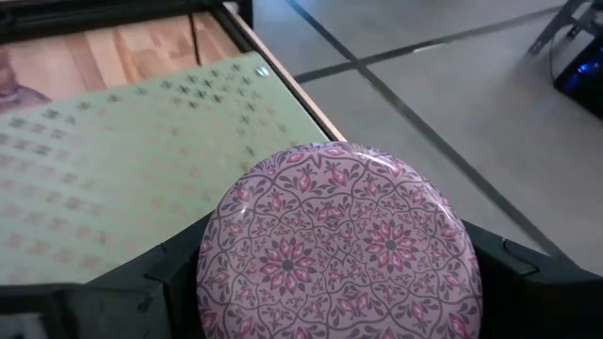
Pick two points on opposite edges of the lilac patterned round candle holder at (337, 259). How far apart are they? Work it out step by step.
Physical size ≈ 6.0 cm
Edge pixels: (203, 240), (469, 240)
Apparent size = 469 - 203 = 266 px
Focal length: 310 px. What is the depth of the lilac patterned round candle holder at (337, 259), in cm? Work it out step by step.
Depth = focal length * physical size / apparent size = 310 * 6.0 / 266 = 7.0 cm
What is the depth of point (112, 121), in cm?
17.3
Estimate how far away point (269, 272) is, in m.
0.064
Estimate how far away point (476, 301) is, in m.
0.063
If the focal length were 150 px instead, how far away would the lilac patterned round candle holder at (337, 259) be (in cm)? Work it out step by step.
Depth = focal length * physical size / apparent size = 150 * 6.0 / 266 = 3.4 cm
